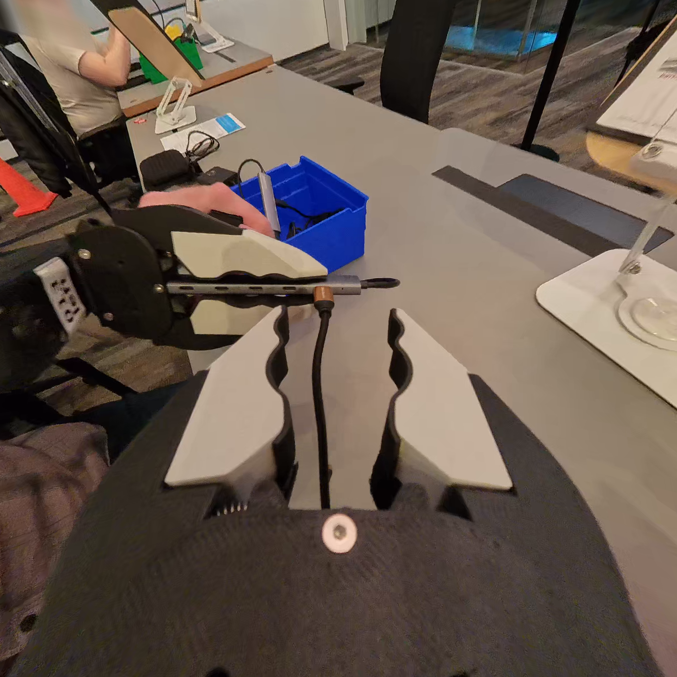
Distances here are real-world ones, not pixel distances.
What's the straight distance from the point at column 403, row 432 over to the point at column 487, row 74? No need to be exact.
The vector from the point at column 403, row 432 to the point at column 487, row 74 has a length of 3.88 m.
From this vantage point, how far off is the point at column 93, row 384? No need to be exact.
From the lens, the point at column 93, row 384 is about 1.34 m away.
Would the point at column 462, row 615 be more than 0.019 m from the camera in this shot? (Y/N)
Y
